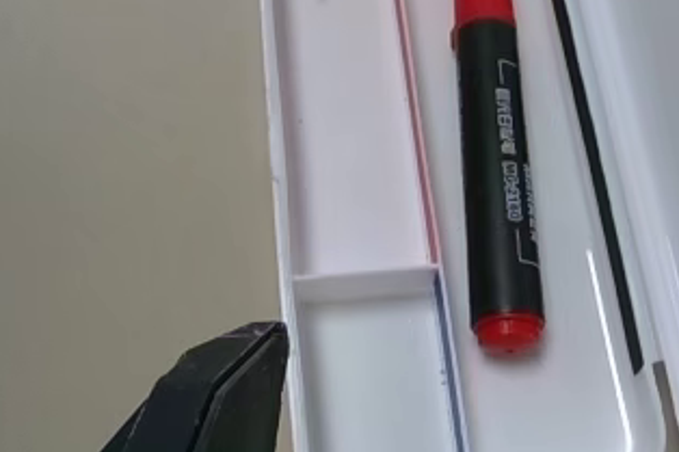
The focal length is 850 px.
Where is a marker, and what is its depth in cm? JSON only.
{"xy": [504, 295], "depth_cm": 20.6}
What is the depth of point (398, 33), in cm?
25.7
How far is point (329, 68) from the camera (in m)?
0.249
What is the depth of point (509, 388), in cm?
21.8
